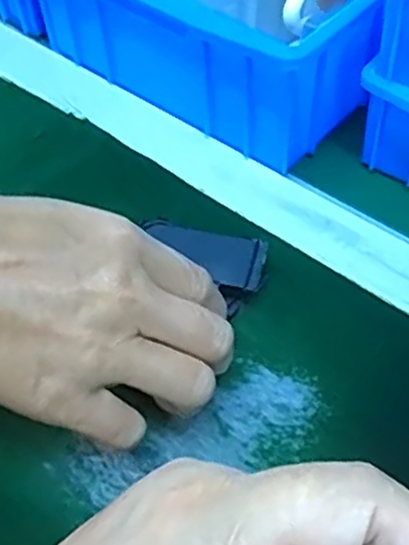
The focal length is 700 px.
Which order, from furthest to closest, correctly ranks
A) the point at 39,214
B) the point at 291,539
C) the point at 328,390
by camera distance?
the point at 328,390
the point at 39,214
the point at 291,539

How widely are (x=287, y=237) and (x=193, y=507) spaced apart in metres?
0.221

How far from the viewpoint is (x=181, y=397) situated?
25.0cm

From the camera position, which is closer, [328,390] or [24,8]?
[328,390]

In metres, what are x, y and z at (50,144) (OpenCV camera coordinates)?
(-0.087, -0.072, 0.400)

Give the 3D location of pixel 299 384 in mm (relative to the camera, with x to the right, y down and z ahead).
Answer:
(41, 48, 300)

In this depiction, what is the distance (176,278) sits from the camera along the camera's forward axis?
263mm

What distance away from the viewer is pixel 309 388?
0.299 m

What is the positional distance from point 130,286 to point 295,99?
0.513ft

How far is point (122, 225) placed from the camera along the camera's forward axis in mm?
253

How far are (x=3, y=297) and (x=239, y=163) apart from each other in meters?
0.196

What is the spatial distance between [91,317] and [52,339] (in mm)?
14

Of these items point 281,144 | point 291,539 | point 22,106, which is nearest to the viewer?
point 291,539

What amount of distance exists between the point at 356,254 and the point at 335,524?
0.695 ft

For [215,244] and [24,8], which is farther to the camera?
[24,8]

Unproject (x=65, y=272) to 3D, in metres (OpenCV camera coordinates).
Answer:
(-0.045, 0.000, 0.232)

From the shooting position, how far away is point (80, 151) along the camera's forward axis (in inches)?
15.62

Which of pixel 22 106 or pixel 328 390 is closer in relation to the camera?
pixel 328 390

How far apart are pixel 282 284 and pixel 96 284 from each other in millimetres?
127

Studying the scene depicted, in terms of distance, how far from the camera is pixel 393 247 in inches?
13.93

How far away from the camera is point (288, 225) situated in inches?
14.05

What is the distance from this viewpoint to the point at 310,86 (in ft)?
1.138

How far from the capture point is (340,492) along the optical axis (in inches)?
5.83
